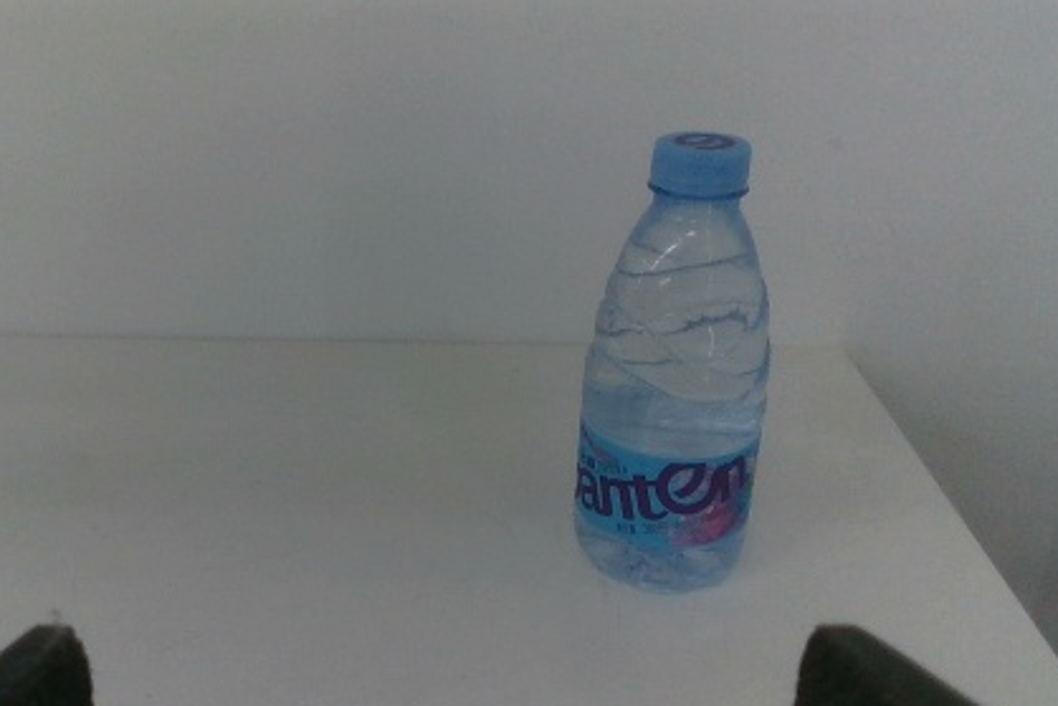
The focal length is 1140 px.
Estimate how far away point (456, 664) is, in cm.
41.0
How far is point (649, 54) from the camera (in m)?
0.569
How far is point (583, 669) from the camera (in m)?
0.408
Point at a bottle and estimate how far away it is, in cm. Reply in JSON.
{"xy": [677, 365], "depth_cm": 40.3}
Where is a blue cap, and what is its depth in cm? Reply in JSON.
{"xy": [699, 158], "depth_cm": 37.7}
